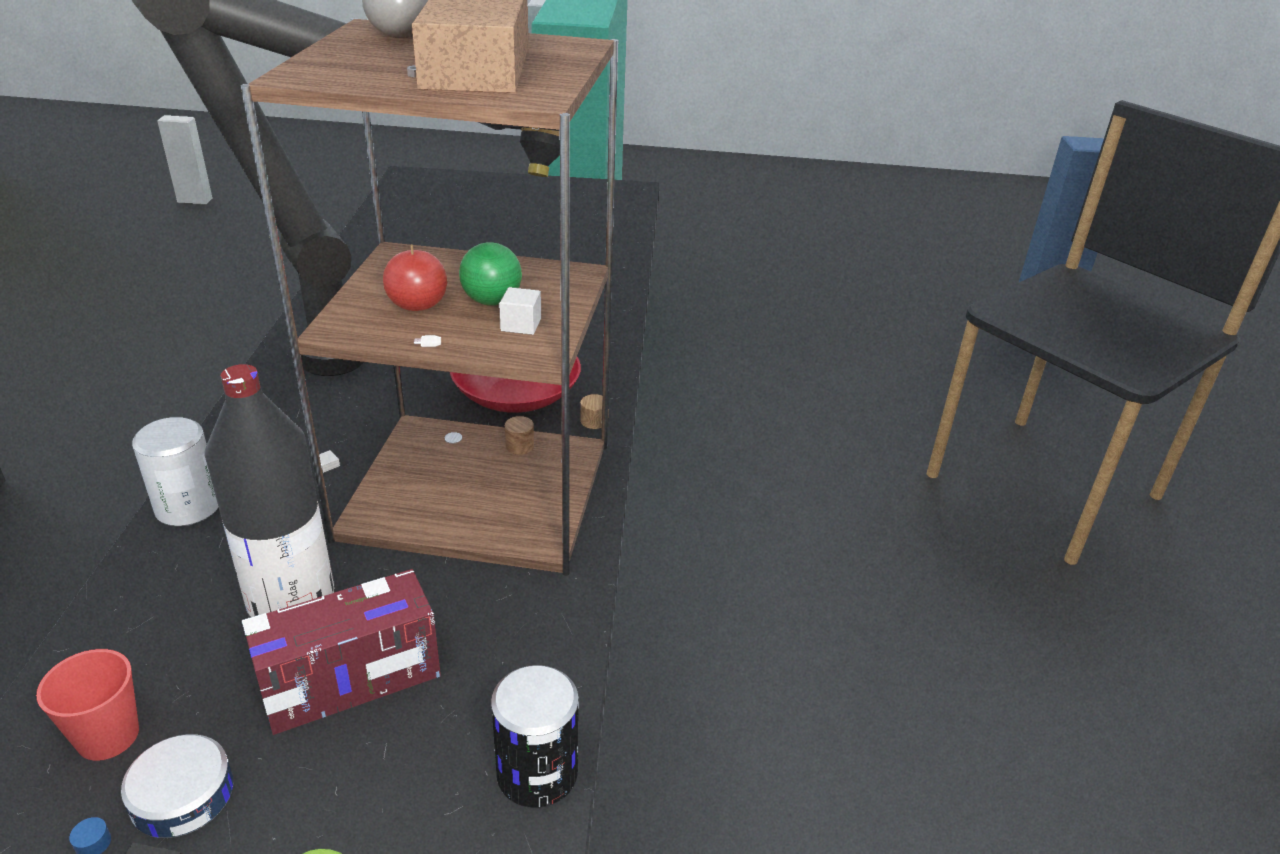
hey which is further back, the cube at (520, 311) or the cylinder at (519, 435)
The cylinder.
Along the viewing direction, how far away is the bottle at (266, 498) in centimeters?
89.1 cm.
How far are the bottle at (266, 498) and the ball at (489, 273) from each other in centimeters?
31.7 cm.
Looking at this photo, would you say the ball at (489, 273) is nearer to the camera than point (1035, 139)?
Yes.
From where this photo was taken, how far away is point (194, 781) in centimeters?
84.3 cm.
Could you work out the distance between the cube at (520, 311) and the cylinder at (519, 435) in centimeters?
28.1 cm.
